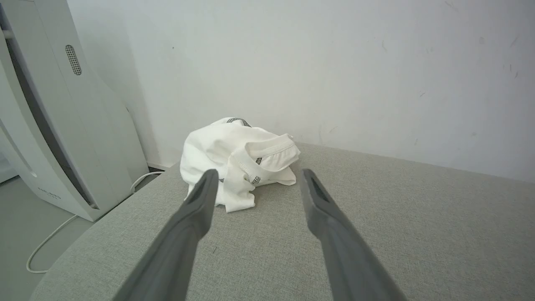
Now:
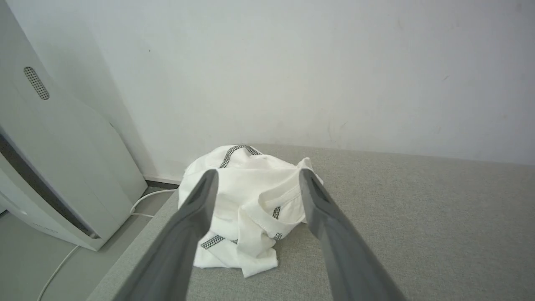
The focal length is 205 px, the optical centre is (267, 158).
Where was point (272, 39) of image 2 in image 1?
[278, 49]
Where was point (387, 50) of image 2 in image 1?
[372, 66]
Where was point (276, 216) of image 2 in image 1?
[258, 163]
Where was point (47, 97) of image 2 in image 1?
[79, 73]
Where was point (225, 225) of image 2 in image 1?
[217, 167]
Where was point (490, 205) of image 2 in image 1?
[439, 189]
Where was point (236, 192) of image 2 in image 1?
[229, 140]
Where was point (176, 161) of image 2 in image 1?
[180, 150]
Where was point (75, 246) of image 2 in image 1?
[73, 215]
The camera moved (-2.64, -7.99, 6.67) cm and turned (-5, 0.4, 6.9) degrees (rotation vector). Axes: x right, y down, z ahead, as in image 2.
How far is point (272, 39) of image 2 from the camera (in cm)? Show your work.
In image 1: (278, 49)
Lens distortion: small
Without the rotation = (278, 49) rotated by (5, -0.4, -6.9) degrees = (262, 24)
Disparity in y = 24 - 39 = -15 px
Pixels from centre = 24 - 158 = -134 px
Depth = (focal length × move down - pixels from centre × move ahead) / disparity = (205 × (-7.99) - (-134) × 6.67) / (-15) = (-1637.95 - (-893.78)) / (-15) = -744.17 / (-15) = 49.6 cm
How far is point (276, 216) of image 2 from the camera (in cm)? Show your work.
In image 1: (258, 163)
Lens distortion: small
Without the rotation = (258, 163) rotated by (5, -0.4, -6.9) degrees = (256, 146)
Disparity in y = 146 - 216 = -70 px
Pixels from centre = 146 - 158 = -12 px
Depth = (focal length × move down - pixels from centre × move ahead) / disparity = (205 × (-7.99) - (-12) × 6.67) / (-70) = (-1637.95 - (-80.04)) / (-70) = -1557.91 / (-70) = 22.3 cm
